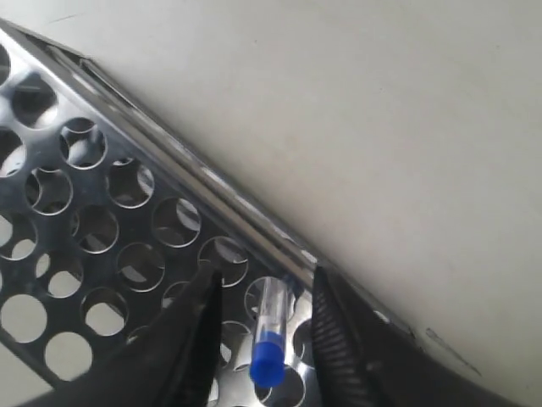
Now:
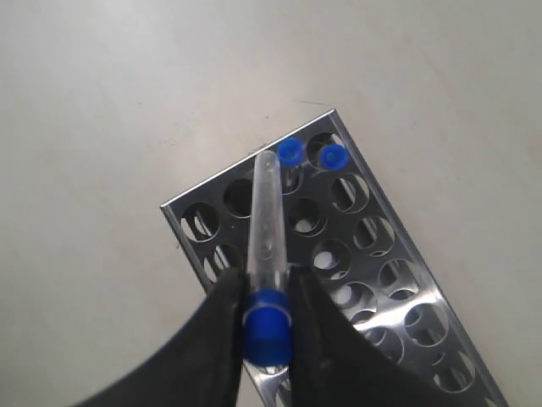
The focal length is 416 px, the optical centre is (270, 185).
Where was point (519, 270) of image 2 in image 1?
[355, 118]
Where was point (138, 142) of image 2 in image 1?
out of view
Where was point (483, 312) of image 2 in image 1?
[331, 180]
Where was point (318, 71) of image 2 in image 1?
out of view
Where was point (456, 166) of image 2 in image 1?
[245, 29]
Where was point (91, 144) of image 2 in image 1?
out of view
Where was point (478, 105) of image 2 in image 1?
out of view
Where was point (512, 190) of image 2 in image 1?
[317, 30]
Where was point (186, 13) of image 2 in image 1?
out of view
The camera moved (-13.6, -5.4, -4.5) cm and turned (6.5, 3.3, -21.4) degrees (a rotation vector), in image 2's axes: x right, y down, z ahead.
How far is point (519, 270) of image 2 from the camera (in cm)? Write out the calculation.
In image 1: (355, 118)
Lens distortion: small
Without the rotation = (355, 118) rotated by (-6.5, -3.3, 21.4) degrees = (340, 196)
Parallax in x = 340 - 519 = -179 px
Pixels from centre = 340 - 270 = 70 px
Depth = (focal length * move right - pixels from centre * move ahead) / parallax = (416 * (-13.6) - 70 * (-4.5)) / (-179) = (-5657.6 - (-315)) / (-179) = -5342.6 / (-179) = 29.8 cm
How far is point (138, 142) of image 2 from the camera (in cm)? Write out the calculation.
In image 1: out of view, so can't triangulate
Estimated depth ~ 31.4 cm
